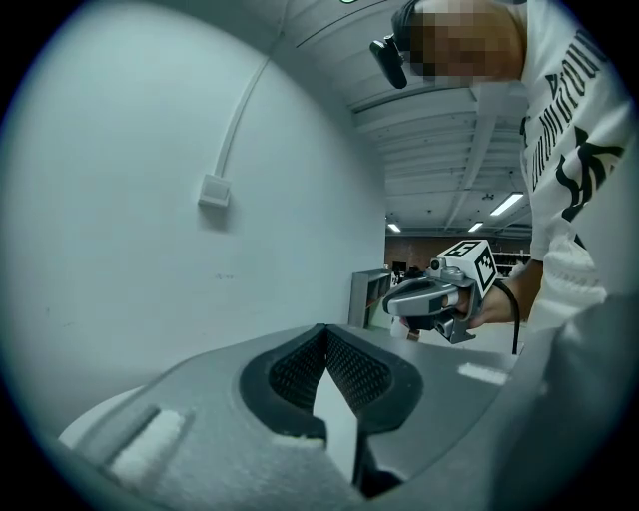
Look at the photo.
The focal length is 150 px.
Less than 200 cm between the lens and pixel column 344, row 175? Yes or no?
yes
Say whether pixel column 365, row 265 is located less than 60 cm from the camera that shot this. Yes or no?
no
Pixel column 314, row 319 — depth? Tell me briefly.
I'd say 86.4 cm.
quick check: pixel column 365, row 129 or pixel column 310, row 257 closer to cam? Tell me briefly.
Pixel column 310, row 257 is nearer.
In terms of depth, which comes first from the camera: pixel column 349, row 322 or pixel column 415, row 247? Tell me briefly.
I'd say pixel column 349, row 322.
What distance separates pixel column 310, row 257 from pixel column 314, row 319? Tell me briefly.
roughly 38.2 cm
